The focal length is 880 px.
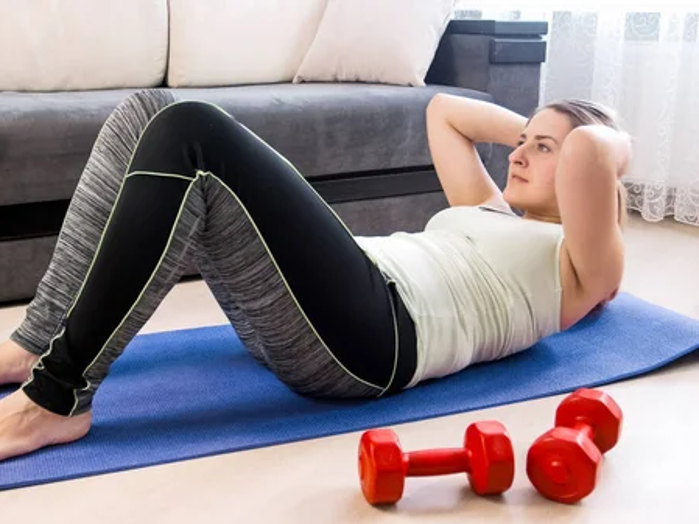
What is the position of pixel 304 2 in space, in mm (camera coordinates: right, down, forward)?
(-154, -884, 2974)

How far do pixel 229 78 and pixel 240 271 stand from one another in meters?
1.66

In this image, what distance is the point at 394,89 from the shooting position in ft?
8.78

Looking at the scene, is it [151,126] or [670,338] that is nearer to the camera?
[151,126]

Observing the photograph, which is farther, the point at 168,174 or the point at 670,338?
the point at 670,338

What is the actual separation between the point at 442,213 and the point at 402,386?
0.39m

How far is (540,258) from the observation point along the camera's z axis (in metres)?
1.60

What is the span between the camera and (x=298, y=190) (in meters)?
1.38

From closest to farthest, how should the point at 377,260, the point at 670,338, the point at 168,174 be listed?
1. the point at 168,174
2. the point at 377,260
3. the point at 670,338

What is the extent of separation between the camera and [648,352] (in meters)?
1.83

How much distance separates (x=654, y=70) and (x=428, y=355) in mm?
1968

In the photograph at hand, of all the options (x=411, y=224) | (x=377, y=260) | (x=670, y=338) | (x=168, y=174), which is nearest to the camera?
(x=168, y=174)

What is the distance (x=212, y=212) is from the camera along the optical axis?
133 cm

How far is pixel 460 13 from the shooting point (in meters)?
3.69

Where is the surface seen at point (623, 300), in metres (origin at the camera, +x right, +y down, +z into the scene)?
(0.66, 0.09, 2.13)

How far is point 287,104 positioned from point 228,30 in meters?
0.62

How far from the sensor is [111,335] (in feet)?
4.24

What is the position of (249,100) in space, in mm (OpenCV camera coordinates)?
(-272, -442, 2386)

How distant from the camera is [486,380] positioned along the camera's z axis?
1699 mm

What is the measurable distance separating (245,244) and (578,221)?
554 millimetres

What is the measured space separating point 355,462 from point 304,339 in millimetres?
216

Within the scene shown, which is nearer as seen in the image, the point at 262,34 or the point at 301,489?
the point at 301,489

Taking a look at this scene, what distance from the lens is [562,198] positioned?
4.78 ft
